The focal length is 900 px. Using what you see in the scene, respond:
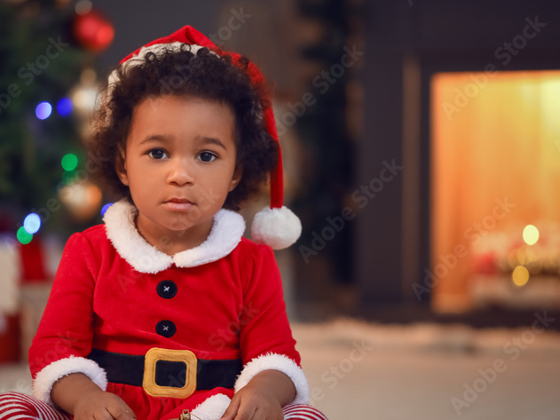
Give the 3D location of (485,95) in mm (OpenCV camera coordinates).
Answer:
(825, -459, 3647)

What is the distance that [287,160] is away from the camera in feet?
13.0

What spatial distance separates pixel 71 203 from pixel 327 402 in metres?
1.36

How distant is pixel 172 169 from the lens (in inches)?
45.5

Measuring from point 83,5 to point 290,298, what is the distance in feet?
5.12

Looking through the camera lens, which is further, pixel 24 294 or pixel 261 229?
pixel 24 294

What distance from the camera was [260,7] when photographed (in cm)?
408

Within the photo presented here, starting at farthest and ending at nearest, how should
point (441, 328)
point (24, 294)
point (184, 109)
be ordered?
point (441, 328)
point (24, 294)
point (184, 109)

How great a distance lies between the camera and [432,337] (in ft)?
9.86

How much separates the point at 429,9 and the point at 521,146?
0.70 metres

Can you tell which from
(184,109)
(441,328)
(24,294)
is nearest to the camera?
(184,109)

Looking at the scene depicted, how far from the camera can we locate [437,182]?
3.62m

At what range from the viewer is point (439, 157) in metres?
3.64

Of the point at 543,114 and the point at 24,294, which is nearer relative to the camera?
the point at 24,294

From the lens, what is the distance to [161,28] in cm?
426

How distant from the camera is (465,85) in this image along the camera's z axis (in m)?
3.58

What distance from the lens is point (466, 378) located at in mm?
2312

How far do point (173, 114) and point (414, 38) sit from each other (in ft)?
8.25

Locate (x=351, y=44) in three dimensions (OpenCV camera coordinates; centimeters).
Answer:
(31, -71, 390)

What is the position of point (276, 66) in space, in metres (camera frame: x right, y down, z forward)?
(-0.02, -0.64, 4.03)

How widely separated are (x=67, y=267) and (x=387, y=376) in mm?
1333

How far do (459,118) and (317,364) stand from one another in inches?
58.6
